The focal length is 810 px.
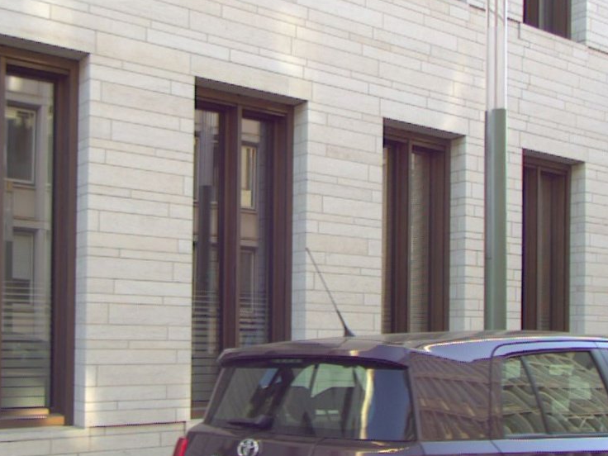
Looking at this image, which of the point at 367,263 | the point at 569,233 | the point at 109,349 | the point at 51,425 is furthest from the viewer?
the point at 569,233

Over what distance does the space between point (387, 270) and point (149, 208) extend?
3438mm

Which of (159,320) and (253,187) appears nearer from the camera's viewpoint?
(159,320)

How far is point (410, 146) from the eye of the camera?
33.1ft

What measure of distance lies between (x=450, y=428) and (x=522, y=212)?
335 inches

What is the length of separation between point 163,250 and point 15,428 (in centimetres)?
197

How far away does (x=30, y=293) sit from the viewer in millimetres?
7652

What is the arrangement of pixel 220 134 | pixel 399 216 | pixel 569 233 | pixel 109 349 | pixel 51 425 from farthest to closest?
pixel 569 233 > pixel 399 216 > pixel 220 134 > pixel 109 349 > pixel 51 425

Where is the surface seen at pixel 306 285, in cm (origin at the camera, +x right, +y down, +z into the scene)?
(1, 55, 818)

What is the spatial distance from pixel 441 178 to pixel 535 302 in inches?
108

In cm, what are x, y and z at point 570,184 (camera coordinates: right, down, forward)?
(346, -51, 1153)

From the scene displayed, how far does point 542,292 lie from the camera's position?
38.1ft

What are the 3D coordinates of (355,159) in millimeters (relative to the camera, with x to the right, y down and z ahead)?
(506, -673, 8793)

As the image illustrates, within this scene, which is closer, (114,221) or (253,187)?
(114,221)

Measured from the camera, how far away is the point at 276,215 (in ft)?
27.6

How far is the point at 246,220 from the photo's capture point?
10.3 meters

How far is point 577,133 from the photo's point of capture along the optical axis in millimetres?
11495

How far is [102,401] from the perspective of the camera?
660 cm

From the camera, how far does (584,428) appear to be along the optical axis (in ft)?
11.6

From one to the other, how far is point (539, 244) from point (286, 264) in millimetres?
4723

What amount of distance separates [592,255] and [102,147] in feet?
24.1

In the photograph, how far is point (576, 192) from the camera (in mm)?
11508
